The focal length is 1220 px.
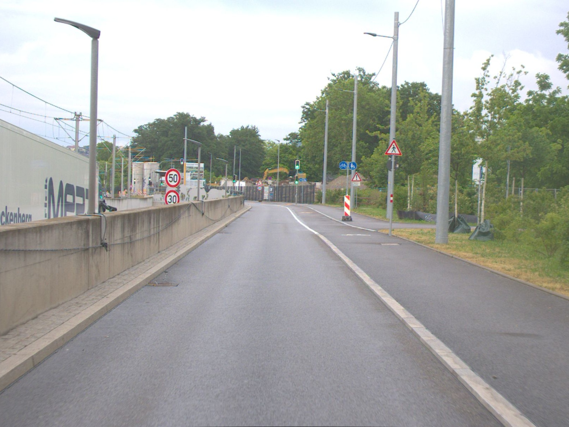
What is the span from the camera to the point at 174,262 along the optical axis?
23214mm

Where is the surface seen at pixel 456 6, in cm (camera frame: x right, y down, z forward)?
(472, -566, 3349)

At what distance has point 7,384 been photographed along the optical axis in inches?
351

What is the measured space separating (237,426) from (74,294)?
22.9 feet

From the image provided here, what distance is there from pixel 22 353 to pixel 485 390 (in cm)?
391

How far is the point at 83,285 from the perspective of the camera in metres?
15.0

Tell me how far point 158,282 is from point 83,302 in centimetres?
495

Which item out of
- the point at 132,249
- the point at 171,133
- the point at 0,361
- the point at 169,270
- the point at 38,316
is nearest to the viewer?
the point at 0,361

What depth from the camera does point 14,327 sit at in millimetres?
11417

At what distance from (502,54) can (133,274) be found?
20.8 m

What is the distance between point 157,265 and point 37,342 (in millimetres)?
10732

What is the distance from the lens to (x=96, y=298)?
1543 centimetres

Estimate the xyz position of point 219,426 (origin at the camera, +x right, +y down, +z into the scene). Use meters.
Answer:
(-0.42, 1.37, 7.92)

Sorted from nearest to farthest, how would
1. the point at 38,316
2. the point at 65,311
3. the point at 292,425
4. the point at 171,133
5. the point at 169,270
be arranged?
the point at 292,425 → the point at 38,316 → the point at 65,311 → the point at 169,270 → the point at 171,133

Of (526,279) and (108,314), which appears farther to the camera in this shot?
(526,279)

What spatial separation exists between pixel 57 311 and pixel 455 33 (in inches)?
879

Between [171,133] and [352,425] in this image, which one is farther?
[171,133]

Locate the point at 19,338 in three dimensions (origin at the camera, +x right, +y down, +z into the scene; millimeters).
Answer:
(-2432, 1139, 11204)

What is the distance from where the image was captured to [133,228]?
20039 millimetres

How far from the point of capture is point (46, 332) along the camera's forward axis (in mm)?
11751

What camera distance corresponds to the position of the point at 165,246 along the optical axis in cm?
2556

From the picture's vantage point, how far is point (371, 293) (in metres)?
18.1

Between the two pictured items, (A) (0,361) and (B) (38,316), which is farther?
(B) (38,316)
